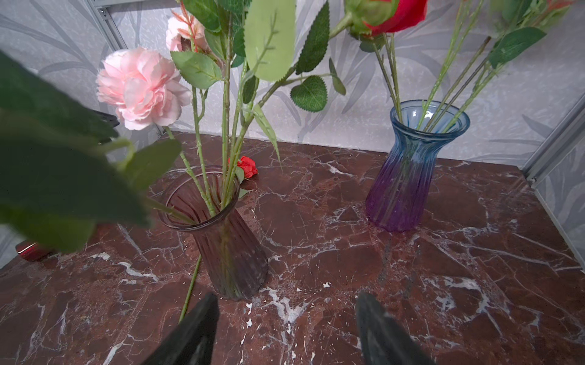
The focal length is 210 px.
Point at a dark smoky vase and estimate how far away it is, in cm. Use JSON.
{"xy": [221, 233], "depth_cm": 26.1}
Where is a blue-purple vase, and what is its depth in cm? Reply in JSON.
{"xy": [408, 176], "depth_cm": 34.4}
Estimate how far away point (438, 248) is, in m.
0.39
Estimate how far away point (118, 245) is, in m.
0.47
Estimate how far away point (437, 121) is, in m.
0.32
